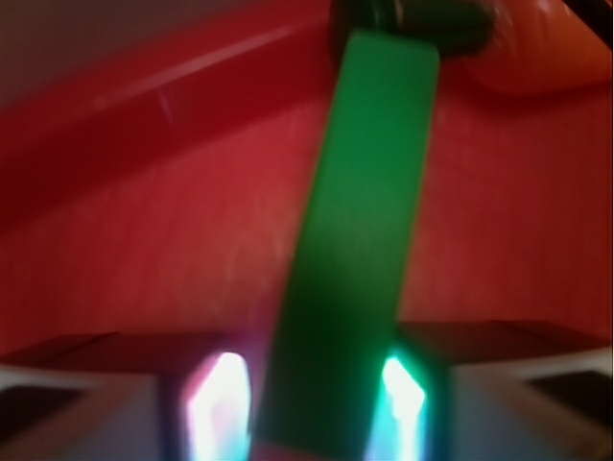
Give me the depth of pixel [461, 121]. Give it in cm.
7.5 cm
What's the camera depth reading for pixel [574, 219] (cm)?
7.2 cm
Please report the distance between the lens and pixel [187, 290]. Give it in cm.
6.8 cm
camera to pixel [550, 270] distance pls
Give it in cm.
7.0 cm
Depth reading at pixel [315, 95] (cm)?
7.5 cm
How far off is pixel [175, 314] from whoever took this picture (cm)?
6.7 cm
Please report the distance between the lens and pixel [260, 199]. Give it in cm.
7.2 cm
